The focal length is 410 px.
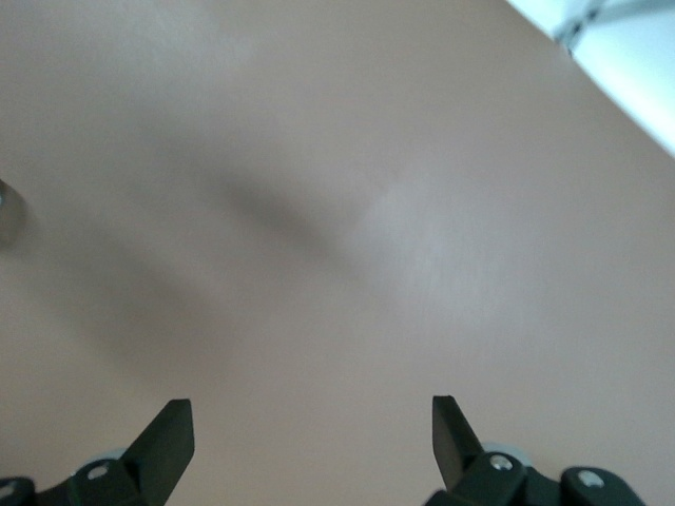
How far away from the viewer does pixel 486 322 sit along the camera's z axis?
452 millimetres

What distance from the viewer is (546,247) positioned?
436mm

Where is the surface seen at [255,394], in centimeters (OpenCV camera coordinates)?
(-9.9, 16.5, 47.9)

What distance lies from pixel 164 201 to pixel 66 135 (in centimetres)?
13.3

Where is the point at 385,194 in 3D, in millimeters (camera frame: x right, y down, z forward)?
(49, -65, 443)

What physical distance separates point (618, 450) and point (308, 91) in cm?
53.0

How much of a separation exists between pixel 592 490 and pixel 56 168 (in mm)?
554

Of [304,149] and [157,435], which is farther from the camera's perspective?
[304,149]

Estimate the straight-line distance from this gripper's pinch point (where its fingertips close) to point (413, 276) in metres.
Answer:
0.30

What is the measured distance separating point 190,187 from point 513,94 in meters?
0.36

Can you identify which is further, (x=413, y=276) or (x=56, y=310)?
(x=56, y=310)

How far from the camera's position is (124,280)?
0.47 metres

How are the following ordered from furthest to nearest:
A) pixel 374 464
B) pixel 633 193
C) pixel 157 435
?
pixel 374 464
pixel 633 193
pixel 157 435

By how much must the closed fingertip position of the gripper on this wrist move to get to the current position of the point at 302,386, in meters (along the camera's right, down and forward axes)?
(-0.033, 0.094, 0.311)

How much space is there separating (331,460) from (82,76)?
1.714 ft

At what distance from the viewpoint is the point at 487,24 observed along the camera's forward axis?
415 mm

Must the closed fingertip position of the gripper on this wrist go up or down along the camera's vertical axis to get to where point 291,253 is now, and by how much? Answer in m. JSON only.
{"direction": "up", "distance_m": 0.061}

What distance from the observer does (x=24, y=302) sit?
484mm

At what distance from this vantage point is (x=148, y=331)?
1.570 ft

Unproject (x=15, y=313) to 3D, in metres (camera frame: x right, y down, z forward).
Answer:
(-0.391, 0.071, 0.486)

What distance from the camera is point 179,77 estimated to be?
0.44 metres

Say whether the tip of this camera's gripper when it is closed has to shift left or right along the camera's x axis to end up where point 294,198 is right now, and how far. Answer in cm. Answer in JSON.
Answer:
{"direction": "left", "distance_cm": 3.9}

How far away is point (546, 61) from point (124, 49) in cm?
44.9

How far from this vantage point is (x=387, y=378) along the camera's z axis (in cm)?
46.7

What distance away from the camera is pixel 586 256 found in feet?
1.43

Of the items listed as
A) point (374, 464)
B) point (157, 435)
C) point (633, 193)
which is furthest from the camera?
point (374, 464)
